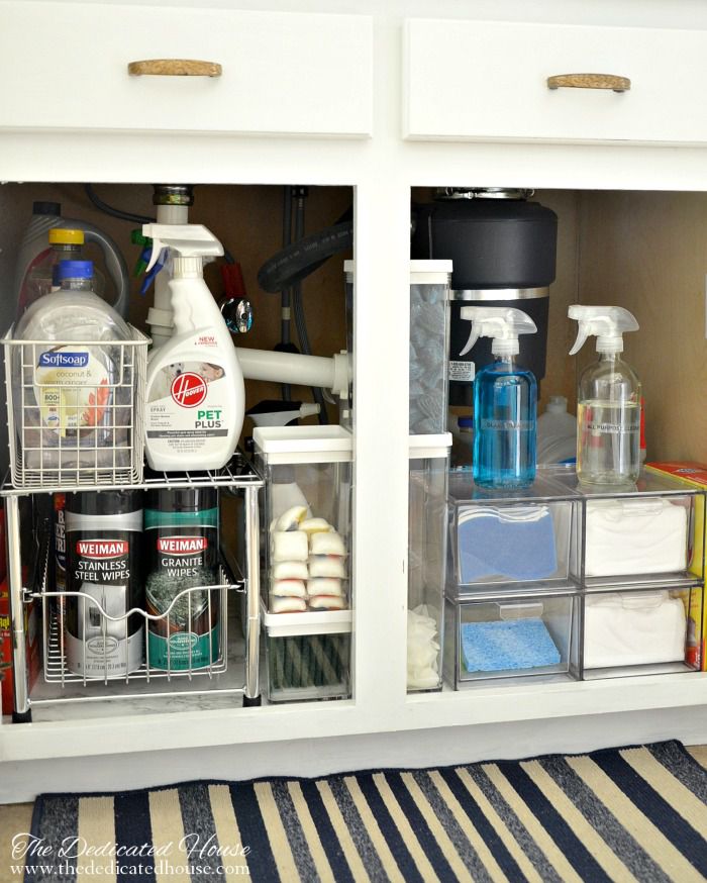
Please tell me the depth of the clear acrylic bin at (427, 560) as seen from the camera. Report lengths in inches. 70 inches.
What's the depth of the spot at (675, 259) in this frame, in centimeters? 193 centimeters.
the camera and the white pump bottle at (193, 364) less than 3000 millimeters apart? Yes.
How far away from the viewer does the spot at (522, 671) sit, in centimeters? 180 centimeters.
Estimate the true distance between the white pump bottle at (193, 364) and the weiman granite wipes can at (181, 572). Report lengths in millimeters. 236 millimeters.
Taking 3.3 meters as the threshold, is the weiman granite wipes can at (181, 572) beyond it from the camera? No.
